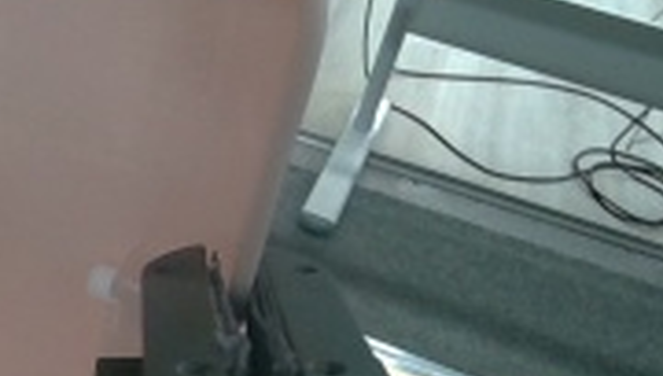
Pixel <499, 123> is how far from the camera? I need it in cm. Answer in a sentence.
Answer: Pixel <499, 123> has a depth from the camera of 196.7 centimeters.
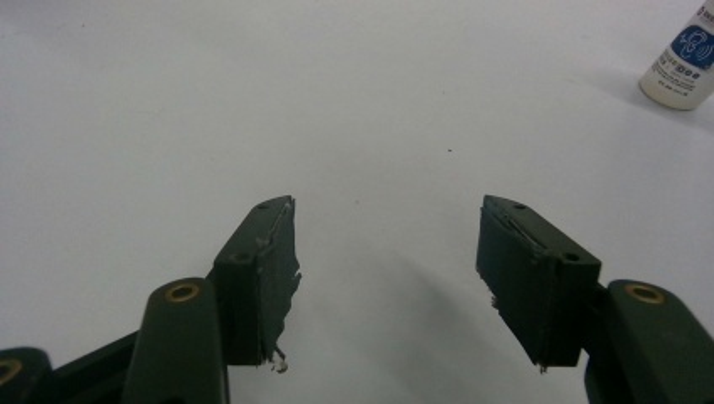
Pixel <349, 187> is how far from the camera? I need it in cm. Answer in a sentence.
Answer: Pixel <349, 187> has a depth from the camera of 14.4 centimeters.
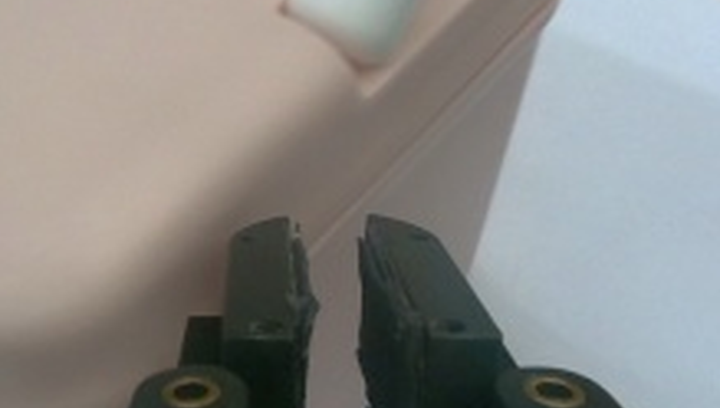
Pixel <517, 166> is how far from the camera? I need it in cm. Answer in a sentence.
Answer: Pixel <517, 166> has a depth from the camera of 29.6 centimeters.
